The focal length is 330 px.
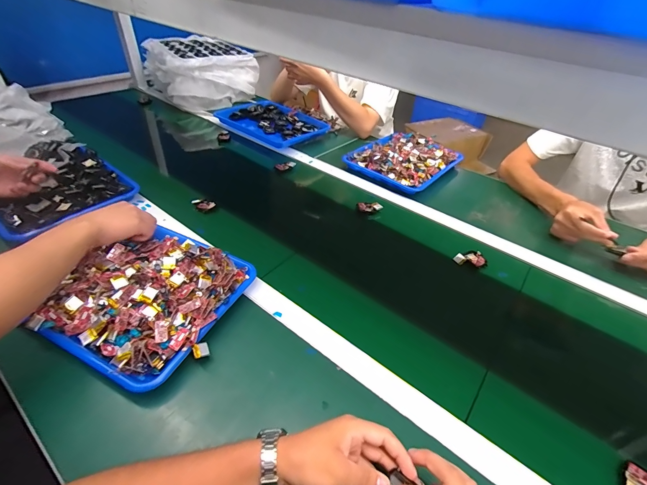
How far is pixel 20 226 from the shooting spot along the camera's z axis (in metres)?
0.608

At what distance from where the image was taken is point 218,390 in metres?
0.428

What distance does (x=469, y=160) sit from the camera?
2.329 m

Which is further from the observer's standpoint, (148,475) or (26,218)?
(26,218)

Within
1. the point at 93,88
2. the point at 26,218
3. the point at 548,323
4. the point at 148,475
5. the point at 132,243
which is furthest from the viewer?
the point at 93,88

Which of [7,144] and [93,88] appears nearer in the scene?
[7,144]

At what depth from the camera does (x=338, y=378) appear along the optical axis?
45.0 centimetres

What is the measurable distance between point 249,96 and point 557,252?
112.0 centimetres

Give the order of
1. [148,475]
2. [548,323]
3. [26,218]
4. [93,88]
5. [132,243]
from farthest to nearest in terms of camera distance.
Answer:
[93,88] > [548,323] > [26,218] > [132,243] > [148,475]

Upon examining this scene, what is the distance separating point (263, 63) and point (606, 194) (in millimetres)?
2052

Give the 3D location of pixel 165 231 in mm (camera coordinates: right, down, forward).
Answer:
(-298, -22, 615)

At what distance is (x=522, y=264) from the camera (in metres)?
0.665

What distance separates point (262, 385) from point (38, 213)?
55.9 cm

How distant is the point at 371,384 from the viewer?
45.7cm

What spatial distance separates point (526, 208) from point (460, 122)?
1.908 m

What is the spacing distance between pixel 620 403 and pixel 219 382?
101.7cm

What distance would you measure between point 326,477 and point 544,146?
0.930 meters

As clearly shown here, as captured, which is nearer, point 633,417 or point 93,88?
point 633,417

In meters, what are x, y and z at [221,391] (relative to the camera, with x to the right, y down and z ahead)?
(-0.134, 0.195, 0.428)

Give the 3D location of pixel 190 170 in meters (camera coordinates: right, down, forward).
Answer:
(-0.691, -0.372, 1.691)

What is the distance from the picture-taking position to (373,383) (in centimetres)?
46.1

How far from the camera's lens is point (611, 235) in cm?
64.4

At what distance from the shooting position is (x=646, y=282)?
25.37 inches
